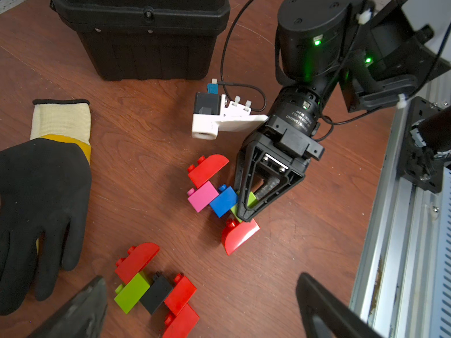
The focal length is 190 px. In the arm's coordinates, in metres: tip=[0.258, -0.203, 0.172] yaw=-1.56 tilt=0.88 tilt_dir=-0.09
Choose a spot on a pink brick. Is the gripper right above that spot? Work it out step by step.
Pink brick: pixel (202, 196)
Spot straight below the gripper: (190, 266)
Error right in the image ~ 0.011 m
Error up in the image ~ 0.070 m
Image right, in the arm's axes = (cos(yaw), sin(yaw)) = (cos(-1.56), sin(-1.56)) = (0.011, -1.000)
Image up, in the arm's axes = (-sin(yaw), cos(yaw)) = (1.000, 0.011)
Move = error right * image right + error up * image up = 0.011 * (0.011, -1.000) + 0.070 * (1.000, 0.011) = (0.070, -0.010) m
Goal = tip + move = (0.258, -0.203) + (0.070, -0.010) = (0.328, -0.213) m
Length of the move = sqrt(0.070**2 + (-0.010)**2) = 0.071 m
Lined up (within 0.02 m)? 0.071 >= 0.02, so no
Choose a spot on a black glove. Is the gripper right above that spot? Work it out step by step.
Black glove: pixel (30, 202)
Spot straight below the gripper: (190, 266)
Error right in the image ~ -0.193 m
Error up in the image ~ 0.069 m
Image right, in the arm's axes = (cos(yaw), sin(yaw)) = (cos(-1.56), sin(-1.56)) = (0.011, -1.000)
Image up, in the arm's axes = (-sin(yaw), cos(yaw)) = (1.000, 0.011)
Move = error right * image right + error up * image up = -0.193 * (0.011, -1.000) + 0.069 * (1.000, 0.011) = (0.067, 0.194) m
Goal = tip + move = (0.258, -0.203) + (0.067, 0.194) = (0.325, -0.009) m
Length of the move = sqrt(0.067**2 + 0.194**2) = 0.205 m
Lined up (within 0.02 m)? 0.205 >= 0.02, so no
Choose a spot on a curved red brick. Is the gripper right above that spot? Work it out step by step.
Curved red brick: pixel (207, 169)
Spot straight below the gripper: (190, 266)
Error right in the image ~ 0.016 m
Error up in the image ~ 0.099 m
Image right, in the arm's axes = (cos(yaw), sin(yaw)) = (cos(-1.56), sin(-1.56)) = (0.011, -1.000)
Image up, in the arm's axes = (-sin(yaw), cos(yaw)) = (1.000, 0.011)
Move = error right * image right + error up * image up = 0.016 * (0.011, -1.000) + 0.099 * (1.000, 0.011) = (0.099, -0.015) m
Goal = tip + move = (0.258, -0.203) + (0.099, -0.015) = (0.357, -0.218) m
Length of the move = sqrt(0.099**2 + (-0.015)**2) = 0.100 m
Lined up (within 0.02 m)? 0.100 >= 0.02, so no
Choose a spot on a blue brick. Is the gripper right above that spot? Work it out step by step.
Blue brick: pixel (224, 201)
Spot straight below the gripper: (190, 266)
Error right in the image ~ 0.036 m
Error up in the image ~ 0.065 m
Image right, in the arm's axes = (cos(yaw), sin(yaw)) = (cos(-1.56), sin(-1.56)) = (0.011, -1.000)
Image up, in the arm's axes = (-sin(yaw), cos(yaw)) = (1.000, 0.011)
Move = error right * image right + error up * image up = 0.036 * (0.011, -1.000) + 0.065 * (1.000, 0.011) = (0.065, -0.035) m
Goal = tip + move = (0.258, -0.203) + (0.065, -0.035) = (0.323, -0.238) m
Length of the move = sqrt(0.065**2 + (-0.035)**2) = 0.074 m
Lined up (within 0.02 m)? 0.074 >= 0.02, so no
